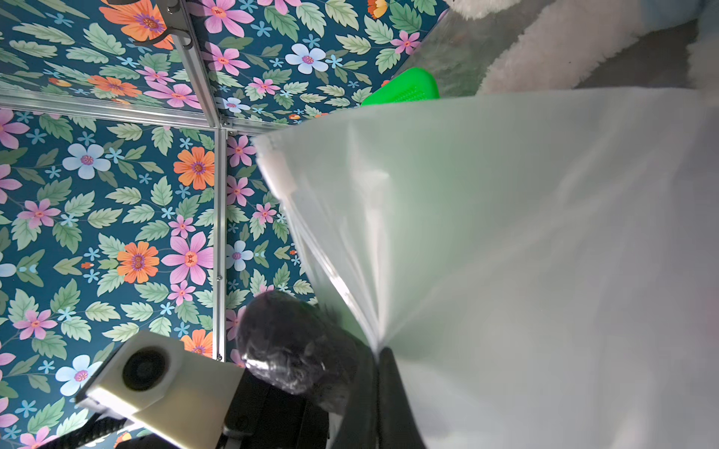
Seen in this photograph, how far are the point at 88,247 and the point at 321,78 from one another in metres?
0.70

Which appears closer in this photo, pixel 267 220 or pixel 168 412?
pixel 168 412

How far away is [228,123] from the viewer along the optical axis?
755mm

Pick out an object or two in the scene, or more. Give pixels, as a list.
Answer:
- translucent zip-top bag [506, 233]
- dark purple eggplant [287, 350]

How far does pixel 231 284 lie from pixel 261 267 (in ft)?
0.32

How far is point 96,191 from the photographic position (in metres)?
0.64

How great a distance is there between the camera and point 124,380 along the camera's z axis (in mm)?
140

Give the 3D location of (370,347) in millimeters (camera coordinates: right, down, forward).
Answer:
(0, 43, 90)

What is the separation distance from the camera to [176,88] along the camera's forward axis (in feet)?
1.94

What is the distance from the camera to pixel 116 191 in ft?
2.15

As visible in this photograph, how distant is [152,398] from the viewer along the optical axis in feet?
0.47

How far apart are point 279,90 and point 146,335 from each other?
2.004 feet

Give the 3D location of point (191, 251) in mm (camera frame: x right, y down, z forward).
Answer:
(-519, 88, 725)

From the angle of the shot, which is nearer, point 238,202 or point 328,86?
point 328,86

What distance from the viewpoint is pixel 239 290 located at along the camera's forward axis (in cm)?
78.8

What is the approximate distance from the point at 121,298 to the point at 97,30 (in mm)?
571

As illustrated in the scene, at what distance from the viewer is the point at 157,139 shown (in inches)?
27.47

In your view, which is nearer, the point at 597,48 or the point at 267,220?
the point at 597,48
